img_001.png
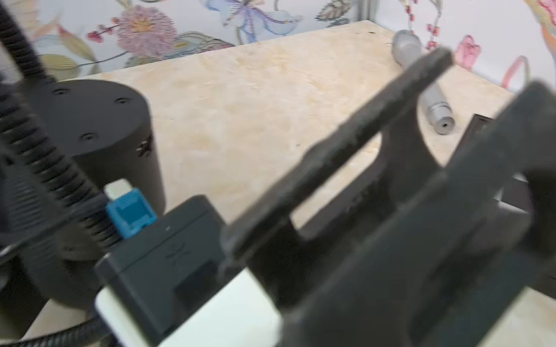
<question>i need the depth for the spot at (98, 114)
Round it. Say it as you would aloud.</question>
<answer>Eighteen centimetres.</answer>
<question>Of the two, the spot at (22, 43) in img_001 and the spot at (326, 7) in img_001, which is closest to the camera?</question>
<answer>The spot at (22, 43) in img_001.</answer>
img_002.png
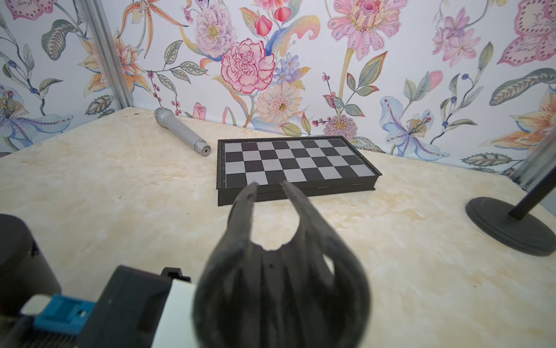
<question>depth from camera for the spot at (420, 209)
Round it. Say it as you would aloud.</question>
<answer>Thirty-eight centimetres.</answer>
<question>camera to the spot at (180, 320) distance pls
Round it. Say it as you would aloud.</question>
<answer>Eight centimetres.</answer>
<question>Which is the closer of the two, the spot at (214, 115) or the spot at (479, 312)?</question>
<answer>The spot at (479, 312).</answer>
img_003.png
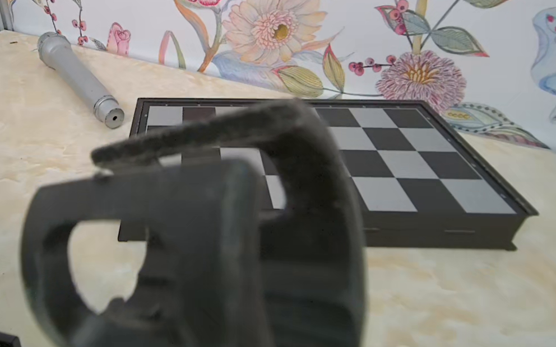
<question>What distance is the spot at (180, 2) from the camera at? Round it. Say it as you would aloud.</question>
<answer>Fifty-one centimetres.</answer>
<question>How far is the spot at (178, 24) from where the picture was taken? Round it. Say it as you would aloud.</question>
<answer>Fifty-three centimetres.</answer>
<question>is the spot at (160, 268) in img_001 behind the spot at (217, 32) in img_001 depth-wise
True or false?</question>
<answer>False.</answer>
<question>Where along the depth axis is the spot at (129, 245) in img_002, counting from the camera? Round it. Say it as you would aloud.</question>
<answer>Twenty-eight centimetres.</answer>
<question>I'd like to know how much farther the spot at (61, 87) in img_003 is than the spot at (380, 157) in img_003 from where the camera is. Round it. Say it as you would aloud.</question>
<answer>Eight centimetres.</answer>
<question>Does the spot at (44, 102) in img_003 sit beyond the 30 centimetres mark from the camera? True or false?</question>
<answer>True.</answer>
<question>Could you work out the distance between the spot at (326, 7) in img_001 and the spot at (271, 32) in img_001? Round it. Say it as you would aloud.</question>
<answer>Thirteen centimetres.</answer>
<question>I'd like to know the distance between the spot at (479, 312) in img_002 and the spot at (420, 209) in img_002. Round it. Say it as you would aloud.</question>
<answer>Seventeen centimetres.</answer>
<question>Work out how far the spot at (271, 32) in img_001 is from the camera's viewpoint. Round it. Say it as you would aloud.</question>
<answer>Sixty-nine centimetres.</answer>
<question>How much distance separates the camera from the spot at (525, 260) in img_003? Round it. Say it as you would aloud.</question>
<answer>Thirty-seven centimetres.</answer>
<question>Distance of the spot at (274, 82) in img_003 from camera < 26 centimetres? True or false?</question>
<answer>False.</answer>
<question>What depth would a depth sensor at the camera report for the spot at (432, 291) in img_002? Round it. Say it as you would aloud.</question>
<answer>Twenty-six centimetres.</answer>
